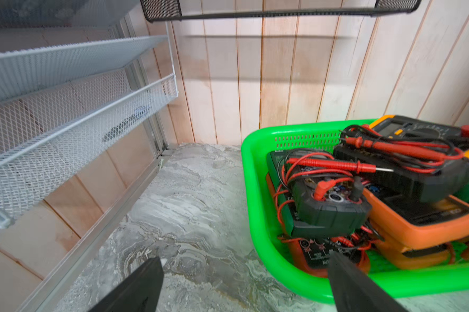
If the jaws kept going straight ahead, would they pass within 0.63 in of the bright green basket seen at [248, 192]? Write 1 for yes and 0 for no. 0
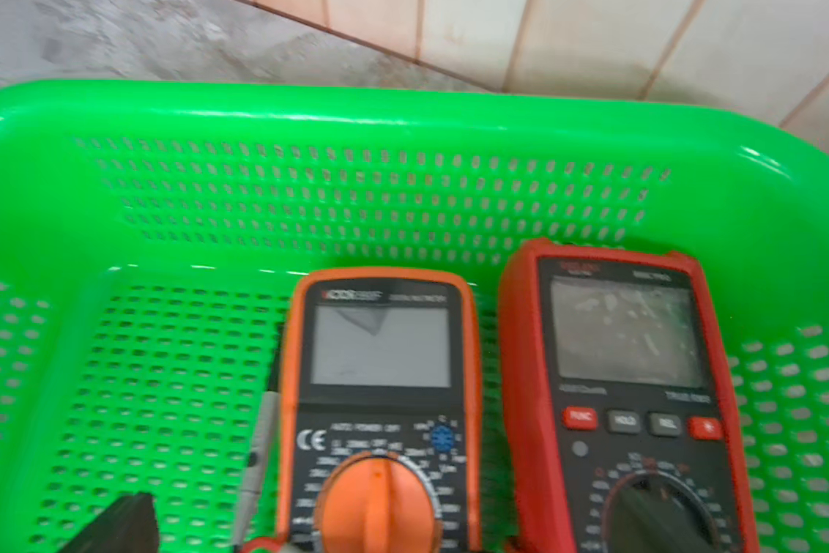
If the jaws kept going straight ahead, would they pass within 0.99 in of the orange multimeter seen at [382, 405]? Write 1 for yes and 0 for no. 0
